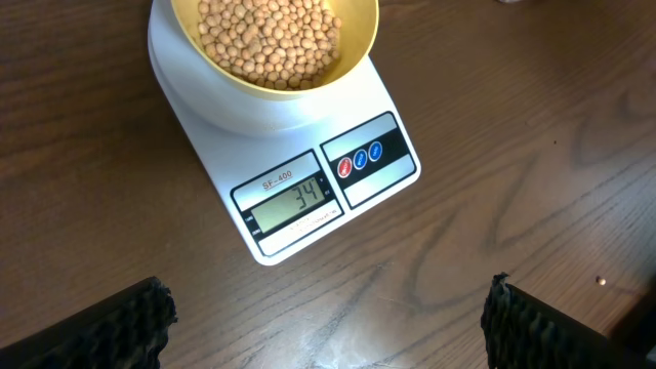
For this photo, is the surface at <449, 166> or the surface at <126, 19> closer to the camera?
=> surface at <126, 19>
From the camera's point of view, which is nearer: the surface at <564, 168> or the surface at <88, 134>?
=> surface at <88, 134>
Which sits further from the lens, the surface at <506, 213> or the surface at <315, 268>?
=> surface at <506, 213>
How far off is the surface at <236, 341> from whoever took this picture? (Unit: centimetres) Just the number.
=> 23.7
